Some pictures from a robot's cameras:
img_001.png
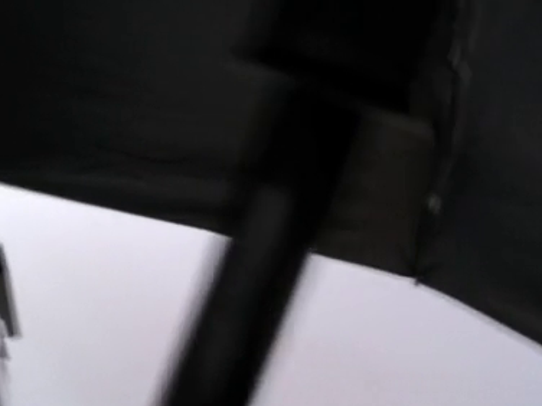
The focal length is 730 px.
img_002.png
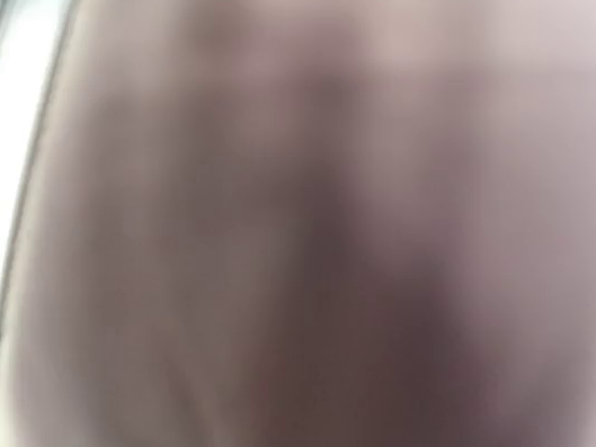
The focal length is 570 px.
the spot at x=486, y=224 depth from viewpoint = 154 millimetres
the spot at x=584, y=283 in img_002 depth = 157 millimetres
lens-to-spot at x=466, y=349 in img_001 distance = 777 millimetres
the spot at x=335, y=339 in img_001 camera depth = 758 millimetres
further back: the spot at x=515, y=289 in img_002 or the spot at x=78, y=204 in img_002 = the spot at x=515, y=289 in img_002
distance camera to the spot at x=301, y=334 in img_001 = 753 millimetres
